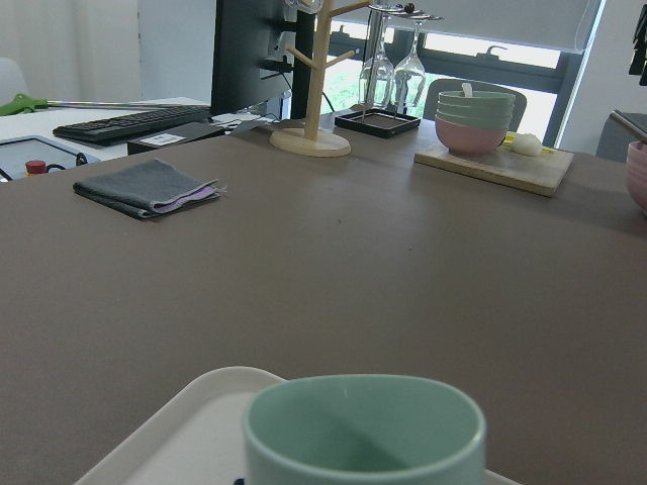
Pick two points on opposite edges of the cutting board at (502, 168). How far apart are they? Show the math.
Real span ~ 25.9 cm
Edge pixels: (416, 161), (564, 174)
Span in the image = sqrt((564 - 416)**2 + (174 - 161)**2) = 149 px
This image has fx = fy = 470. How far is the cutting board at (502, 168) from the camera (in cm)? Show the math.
Distance from the camera = focal length * real span / span in the image = 470 * 25.9 / 149 = 81.7 cm
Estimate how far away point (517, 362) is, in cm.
35.3
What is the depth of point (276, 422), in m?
0.174
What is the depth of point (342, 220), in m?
0.560
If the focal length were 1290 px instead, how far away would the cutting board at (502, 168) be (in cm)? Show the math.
Distance from the camera = focal length * real span / span in the image = 1290 * 25.9 / 149 = 224.2 cm
